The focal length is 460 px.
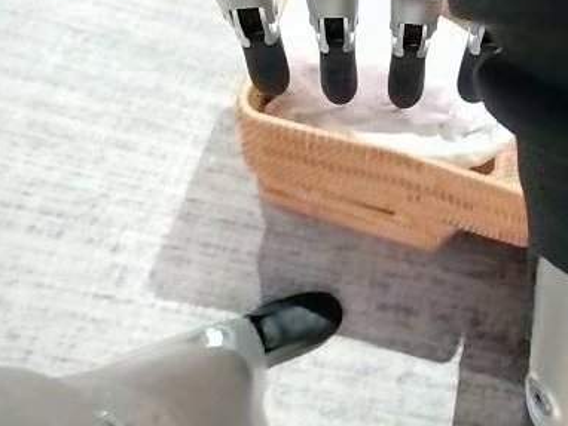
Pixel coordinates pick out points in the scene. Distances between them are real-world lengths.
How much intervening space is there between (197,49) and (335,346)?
49.2 centimetres

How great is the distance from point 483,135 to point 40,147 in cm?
56.1

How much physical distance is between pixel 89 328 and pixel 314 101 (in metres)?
0.36

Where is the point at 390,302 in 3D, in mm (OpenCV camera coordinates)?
(138, 117, 596)

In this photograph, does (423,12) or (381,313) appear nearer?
(423,12)

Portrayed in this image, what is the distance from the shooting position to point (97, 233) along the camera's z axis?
0.62 m

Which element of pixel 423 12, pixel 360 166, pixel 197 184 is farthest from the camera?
pixel 197 184

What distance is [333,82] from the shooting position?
18.2cm

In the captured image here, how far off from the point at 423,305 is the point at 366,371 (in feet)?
0.37

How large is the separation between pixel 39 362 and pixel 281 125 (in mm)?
380

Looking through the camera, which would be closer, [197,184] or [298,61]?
[298,61]

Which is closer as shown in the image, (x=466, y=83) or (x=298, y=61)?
(x=466, y=83)

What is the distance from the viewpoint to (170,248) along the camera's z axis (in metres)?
0.62

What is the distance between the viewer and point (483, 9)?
0.186ft

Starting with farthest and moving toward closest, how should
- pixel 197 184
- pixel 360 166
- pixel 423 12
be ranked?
pixel 197 184 > pixel 360 166 > pixel 423 12

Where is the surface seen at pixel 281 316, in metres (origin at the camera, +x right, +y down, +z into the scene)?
(-0.002, 0.120, 0.551)

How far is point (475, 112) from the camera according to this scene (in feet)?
1.54

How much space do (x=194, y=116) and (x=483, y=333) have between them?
504 millimetres

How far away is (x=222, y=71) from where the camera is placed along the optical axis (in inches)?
28.68

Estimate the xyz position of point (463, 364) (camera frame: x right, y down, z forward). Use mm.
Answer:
(226, 194, 569)

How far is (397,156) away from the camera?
0.43m

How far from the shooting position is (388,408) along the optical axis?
1.797 ft

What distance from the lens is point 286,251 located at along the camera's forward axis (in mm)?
618
